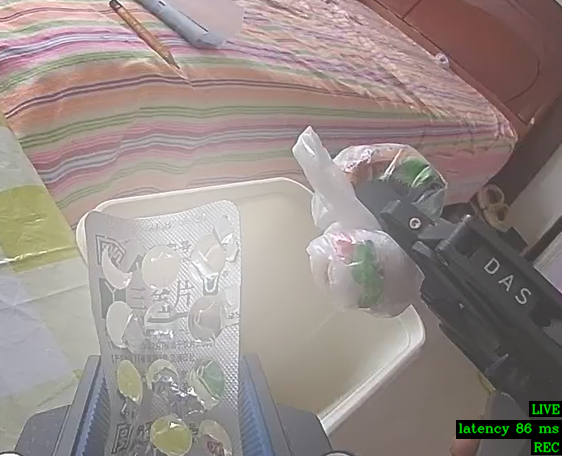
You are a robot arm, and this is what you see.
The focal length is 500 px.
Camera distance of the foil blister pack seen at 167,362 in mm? 116
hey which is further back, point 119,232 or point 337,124 point 337,124
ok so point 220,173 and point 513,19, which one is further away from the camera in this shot point 513,19
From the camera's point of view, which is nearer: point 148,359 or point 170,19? point 148,359
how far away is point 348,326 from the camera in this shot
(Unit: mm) 400
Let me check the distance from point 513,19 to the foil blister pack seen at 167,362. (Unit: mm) 2324
